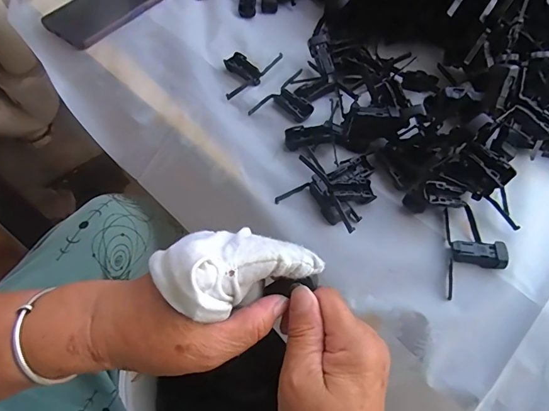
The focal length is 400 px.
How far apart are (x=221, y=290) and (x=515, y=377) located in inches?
9.02

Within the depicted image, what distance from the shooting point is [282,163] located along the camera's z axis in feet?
1.286

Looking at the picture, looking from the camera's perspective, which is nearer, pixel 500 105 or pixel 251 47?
pixel 500 105

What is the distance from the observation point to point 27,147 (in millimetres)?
787

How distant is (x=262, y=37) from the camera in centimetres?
49.2

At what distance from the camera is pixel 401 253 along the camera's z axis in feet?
1.124

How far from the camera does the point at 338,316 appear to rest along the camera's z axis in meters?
0.231

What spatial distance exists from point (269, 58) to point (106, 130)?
202 millimetres

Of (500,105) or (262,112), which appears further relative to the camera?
(262,112)

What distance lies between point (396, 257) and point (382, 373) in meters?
0.136

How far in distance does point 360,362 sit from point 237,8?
458 mm

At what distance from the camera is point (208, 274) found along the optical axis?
20.2 cm

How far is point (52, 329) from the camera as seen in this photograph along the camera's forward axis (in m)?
0.227

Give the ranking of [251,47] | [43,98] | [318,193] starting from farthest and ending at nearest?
[43,98]
[251,47]
[318,193]

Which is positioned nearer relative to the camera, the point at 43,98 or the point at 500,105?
the point at 500,105

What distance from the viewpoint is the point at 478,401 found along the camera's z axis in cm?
27.9

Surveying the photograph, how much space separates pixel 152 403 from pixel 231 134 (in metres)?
0.401

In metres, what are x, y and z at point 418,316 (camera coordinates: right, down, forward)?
(0.113, 0.087, 0.307)

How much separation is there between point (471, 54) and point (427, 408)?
0.337 meters

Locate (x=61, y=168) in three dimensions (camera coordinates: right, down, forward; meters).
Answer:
(-0.467, -0.081, 0.895)

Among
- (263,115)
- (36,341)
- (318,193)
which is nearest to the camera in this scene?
(36,341)

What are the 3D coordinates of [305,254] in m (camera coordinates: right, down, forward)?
(0.019, 0.030, 0.242)

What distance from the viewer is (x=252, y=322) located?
233mm
